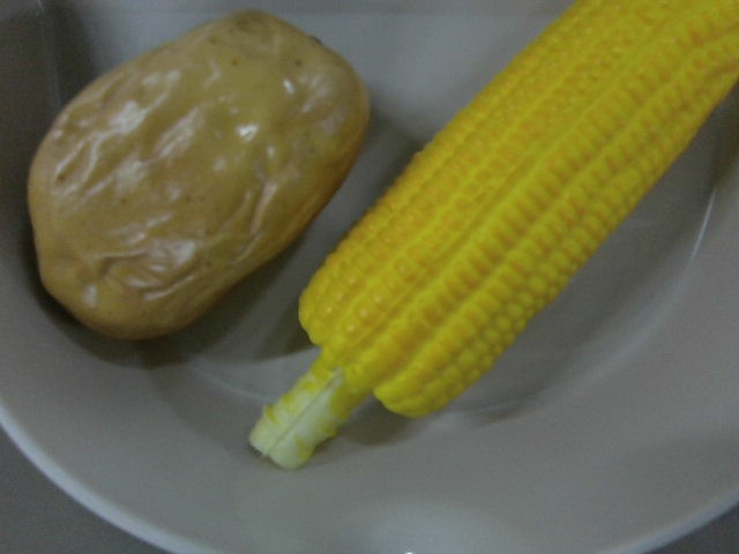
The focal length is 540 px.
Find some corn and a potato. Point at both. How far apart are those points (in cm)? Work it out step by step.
Corn: at (501, 208), depth ≈ 12.5 cm
Potato: at (180, 172), depth ≈ 12.1 cm
Gap across the image ≈ 7.4 cm
Depth gap = 12.5 − 12.1 = 0.4 cm
Total distance = √(gap across the image² + depth gap²) = √(7.4² + 0.4²) = 7.4 cm
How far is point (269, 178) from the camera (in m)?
0.12
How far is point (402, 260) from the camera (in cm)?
12.8
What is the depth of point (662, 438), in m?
0.12
